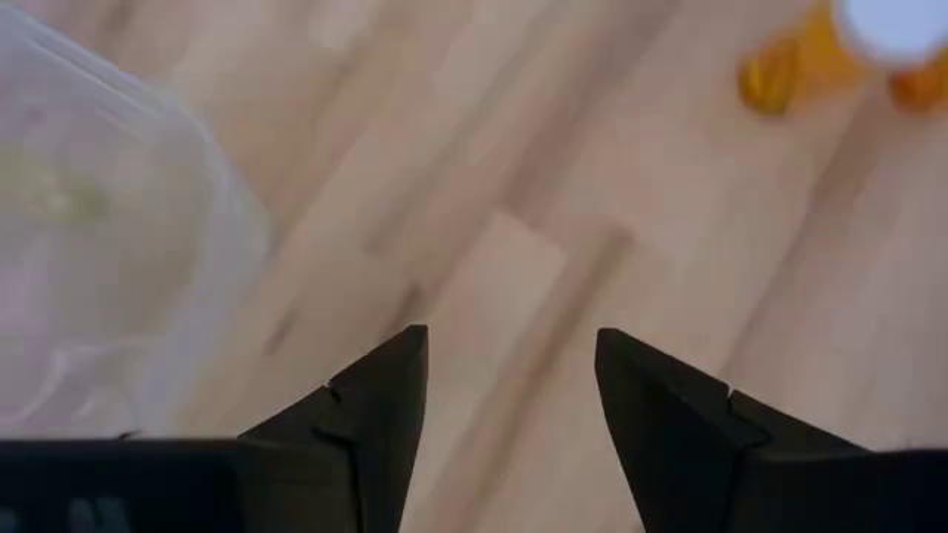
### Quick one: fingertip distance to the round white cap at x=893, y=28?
Looks like 19.9 centimetres.

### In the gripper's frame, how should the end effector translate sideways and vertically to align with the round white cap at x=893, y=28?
It's 14.8 centimetres right and 8.0 centimetres up.

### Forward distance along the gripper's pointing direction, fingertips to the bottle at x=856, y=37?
Around 10.6 centimetres to go.

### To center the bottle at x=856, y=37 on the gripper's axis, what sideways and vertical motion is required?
I'd say 13.5 centimetres right and 7.7 centimetres up.

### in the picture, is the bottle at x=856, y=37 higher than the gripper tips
Yes.

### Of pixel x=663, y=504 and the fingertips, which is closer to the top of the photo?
The fingertips are closer to the top edge than pixel x=663, y=504.

